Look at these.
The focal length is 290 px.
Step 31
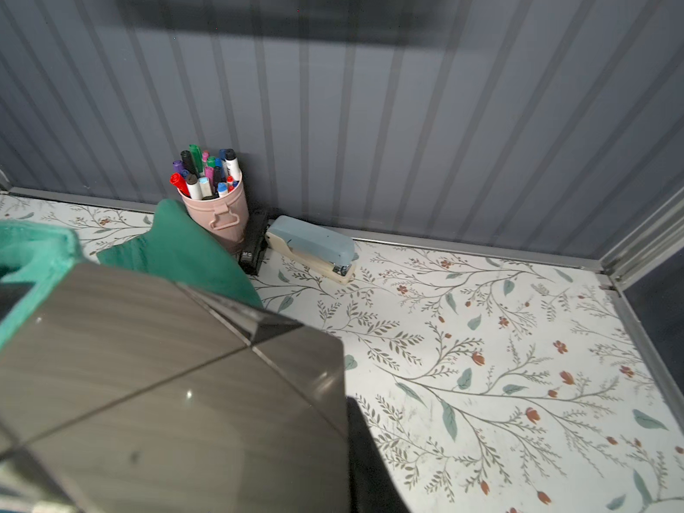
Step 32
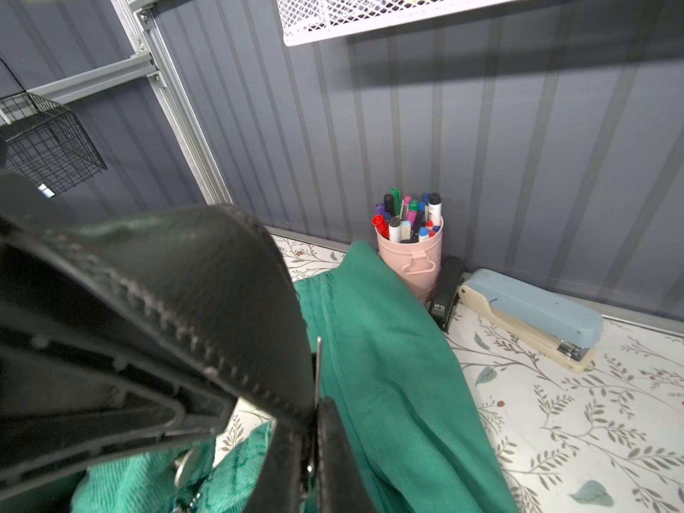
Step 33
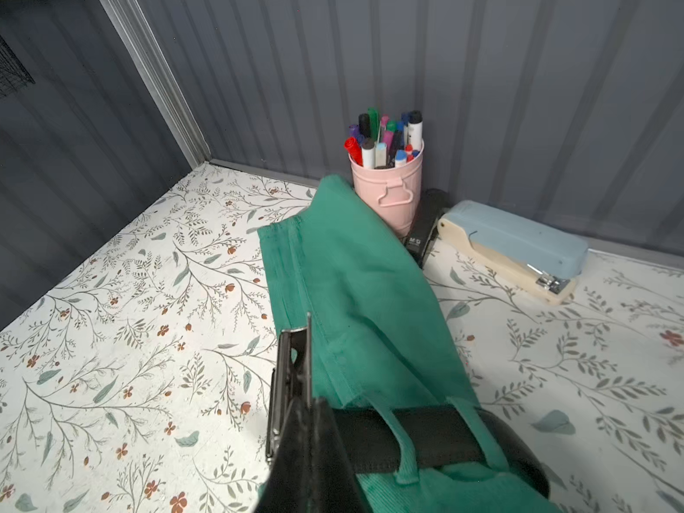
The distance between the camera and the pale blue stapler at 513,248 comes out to 0.317 m.
